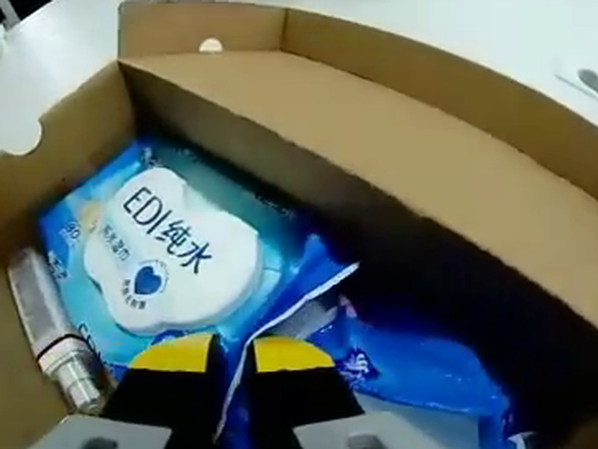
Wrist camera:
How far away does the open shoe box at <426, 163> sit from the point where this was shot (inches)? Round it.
5in.
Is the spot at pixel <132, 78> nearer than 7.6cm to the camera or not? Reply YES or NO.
NO.
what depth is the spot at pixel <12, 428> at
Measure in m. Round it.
0.08m.
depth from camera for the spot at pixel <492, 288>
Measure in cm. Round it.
9cm.
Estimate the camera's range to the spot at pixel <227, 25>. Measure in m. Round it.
0.22m.
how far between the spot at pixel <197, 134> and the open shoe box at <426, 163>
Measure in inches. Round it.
4in.
